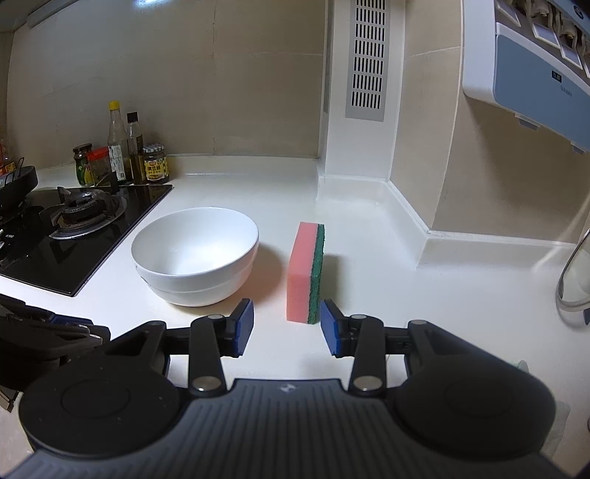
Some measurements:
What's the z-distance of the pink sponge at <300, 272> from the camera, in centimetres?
26.7
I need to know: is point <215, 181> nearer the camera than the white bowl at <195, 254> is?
no
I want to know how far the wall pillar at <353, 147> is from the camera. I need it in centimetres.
54.1
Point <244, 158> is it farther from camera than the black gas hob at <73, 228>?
yes
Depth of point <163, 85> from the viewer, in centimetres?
59.9
